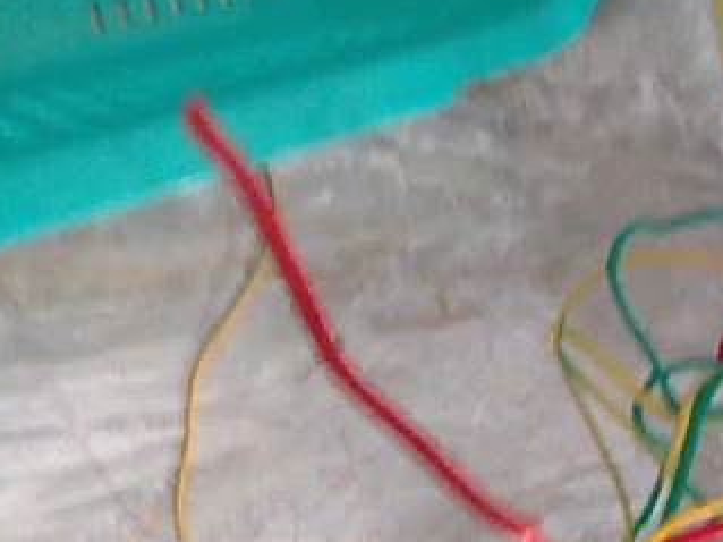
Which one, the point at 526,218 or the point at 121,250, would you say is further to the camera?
the point at 526,218

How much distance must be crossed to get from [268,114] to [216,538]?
16.2 centimetres

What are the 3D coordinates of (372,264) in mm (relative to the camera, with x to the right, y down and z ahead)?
(4, -3, 323)

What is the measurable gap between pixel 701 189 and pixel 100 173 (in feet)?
1.01

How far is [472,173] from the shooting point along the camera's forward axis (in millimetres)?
343

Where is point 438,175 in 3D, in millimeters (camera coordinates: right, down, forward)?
(29, -36, 336)

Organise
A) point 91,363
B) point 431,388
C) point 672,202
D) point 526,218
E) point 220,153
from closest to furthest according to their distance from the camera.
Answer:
point 220,153, point 91,363, point 431,388, point 526,218, point 672,202

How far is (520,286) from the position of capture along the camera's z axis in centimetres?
35.4

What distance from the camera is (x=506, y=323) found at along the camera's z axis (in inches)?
13.80

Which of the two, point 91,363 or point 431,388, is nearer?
point 91,363

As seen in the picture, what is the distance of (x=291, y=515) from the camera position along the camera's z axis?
1.010 feet

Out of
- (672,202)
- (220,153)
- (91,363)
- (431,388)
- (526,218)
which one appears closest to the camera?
(220,153)

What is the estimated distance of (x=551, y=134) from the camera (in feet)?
1.19

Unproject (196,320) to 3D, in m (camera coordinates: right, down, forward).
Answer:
(-0.054, 0.016, 0.292)

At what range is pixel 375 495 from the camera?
0.32 metres

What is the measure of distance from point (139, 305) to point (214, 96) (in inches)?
4.28

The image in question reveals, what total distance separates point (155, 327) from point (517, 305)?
0.14m

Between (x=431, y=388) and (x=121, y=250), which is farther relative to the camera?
(x=431, y=388)

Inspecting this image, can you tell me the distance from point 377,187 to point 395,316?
0.156 ft

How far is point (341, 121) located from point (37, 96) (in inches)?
3.90

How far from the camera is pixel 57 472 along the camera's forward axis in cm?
27.2

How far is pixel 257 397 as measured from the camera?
0.991 ft

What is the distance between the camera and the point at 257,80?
20.5 cm
